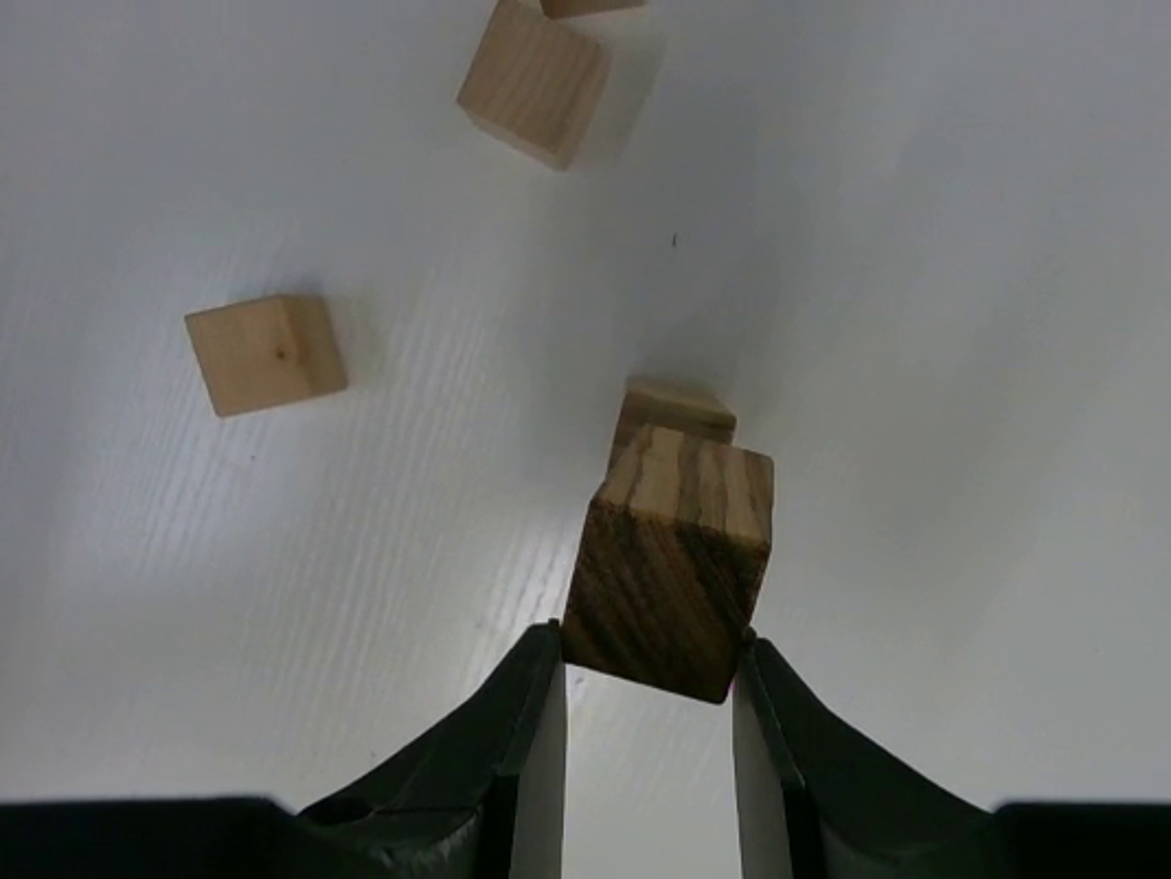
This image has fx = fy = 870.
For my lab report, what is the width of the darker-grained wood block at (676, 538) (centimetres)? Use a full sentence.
Measured across, the darker-grained wood block at (676, 538) comes to 2.8 cm.

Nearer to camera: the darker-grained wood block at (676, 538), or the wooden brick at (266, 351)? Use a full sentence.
When the darker-grained wood block at (676, 538) and the wooden brick at (266, 351) are compared by distance to the camera, the closer is the darker-grained wood block.

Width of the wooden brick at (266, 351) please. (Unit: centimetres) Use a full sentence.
The width across the wooden brick at (266, 351) works out to 3.8 cm.

